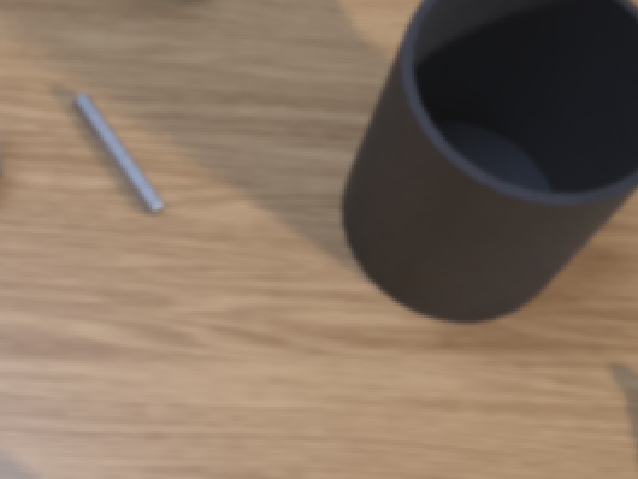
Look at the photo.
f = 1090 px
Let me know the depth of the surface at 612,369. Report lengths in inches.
Close to 14.1 inches.
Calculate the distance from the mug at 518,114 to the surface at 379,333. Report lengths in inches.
Approximately 3.4 inches.
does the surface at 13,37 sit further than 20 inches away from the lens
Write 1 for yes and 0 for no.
0
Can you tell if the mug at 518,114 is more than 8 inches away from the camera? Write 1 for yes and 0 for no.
1
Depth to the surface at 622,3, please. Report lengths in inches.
Approximately 12.2 inches.
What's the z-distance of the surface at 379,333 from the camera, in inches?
It's about 13.8 inches away.
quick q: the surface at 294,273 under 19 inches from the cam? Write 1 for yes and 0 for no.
1
